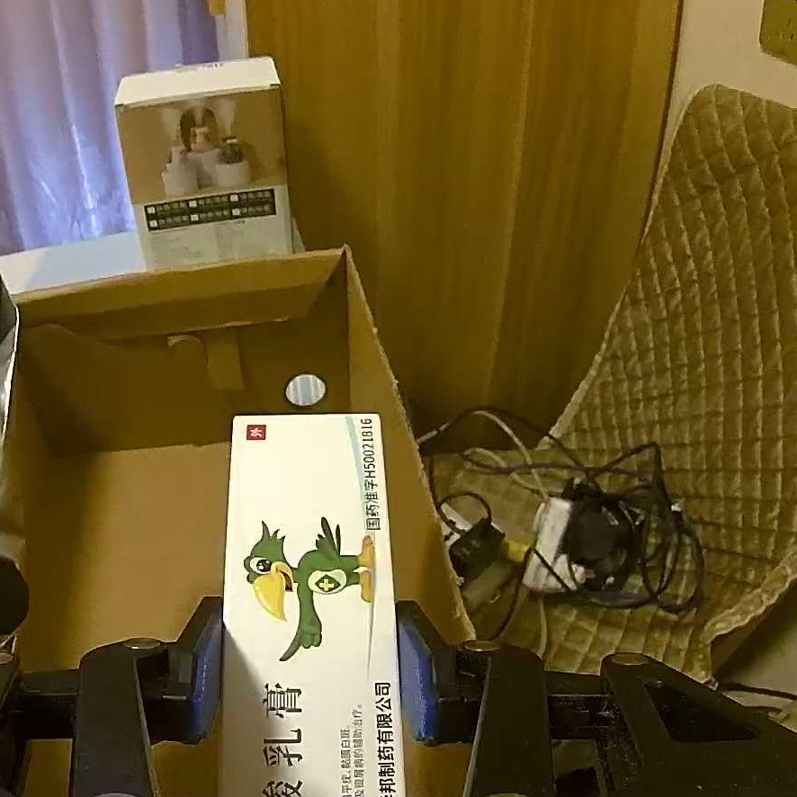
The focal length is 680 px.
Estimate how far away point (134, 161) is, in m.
0.490
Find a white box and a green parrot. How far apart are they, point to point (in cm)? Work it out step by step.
White box: pixel (309, 618), depth ~ 13.2 cm
Green parrot: pixel (324, 569), depth ~ 13.7 cm
Gap across the image ~ 0.9 cm
Depth gap = 13.7 - 13.2 = 0.5 cm
Distance = sqrt(gap across the image**2 + depth gap**2) = sqrt(0.9**2 + 0.5**2) = 1.0 cm
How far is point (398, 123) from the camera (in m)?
0.649
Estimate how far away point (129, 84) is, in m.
0.489
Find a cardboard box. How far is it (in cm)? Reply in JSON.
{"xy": [204, 155], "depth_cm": 49.6}
